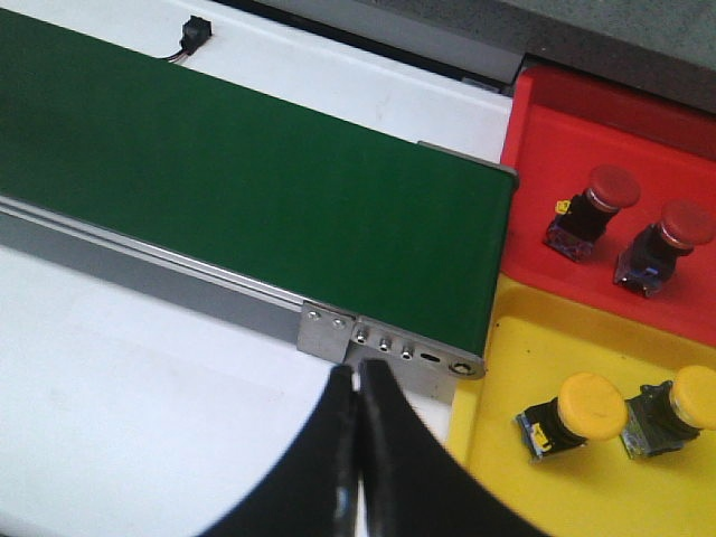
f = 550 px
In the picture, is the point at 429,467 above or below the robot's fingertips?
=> below
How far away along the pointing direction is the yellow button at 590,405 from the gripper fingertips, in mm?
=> 154 mm
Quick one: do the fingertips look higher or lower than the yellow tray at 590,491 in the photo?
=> higher
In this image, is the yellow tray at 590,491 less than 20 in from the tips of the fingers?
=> yes
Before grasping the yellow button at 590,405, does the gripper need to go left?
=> no
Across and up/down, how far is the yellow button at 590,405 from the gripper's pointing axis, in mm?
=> 122 mm right, 109 mm down
